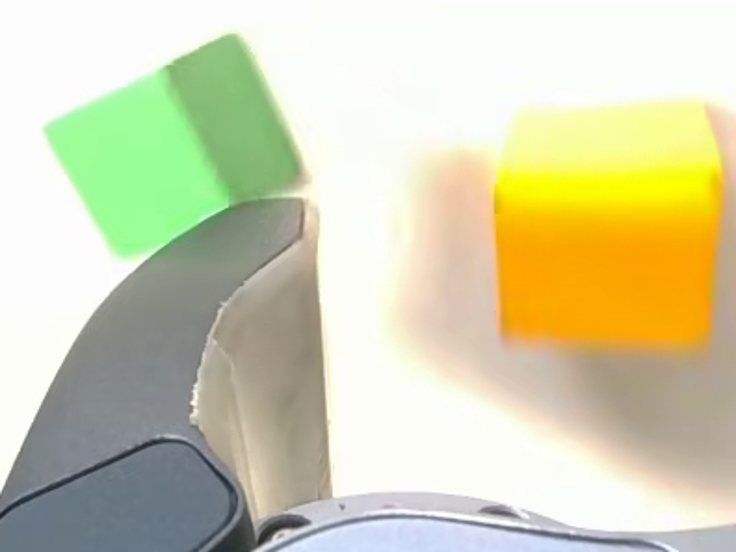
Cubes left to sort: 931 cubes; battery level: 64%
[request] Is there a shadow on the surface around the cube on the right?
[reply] Yes, a soft brownish shadow spreads around it.
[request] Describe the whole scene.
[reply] Two cubes, one green and one yellow-orange, sit on a bright white surface. A dark grey gripper finger with a pale inner side reaches up from the lower left, with its tip by the green cube.
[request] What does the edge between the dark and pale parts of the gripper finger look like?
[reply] It looks rough and slightly jagged in places.
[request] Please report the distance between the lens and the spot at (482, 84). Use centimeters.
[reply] 17.5 cm.
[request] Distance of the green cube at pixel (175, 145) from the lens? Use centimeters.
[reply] 15.8 cm.
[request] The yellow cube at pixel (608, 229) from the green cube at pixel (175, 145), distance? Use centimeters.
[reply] 9.2 cm.
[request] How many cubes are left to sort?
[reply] There are 931 cubes left to sort.
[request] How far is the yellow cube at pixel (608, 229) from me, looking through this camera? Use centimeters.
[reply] 14.0 cm.
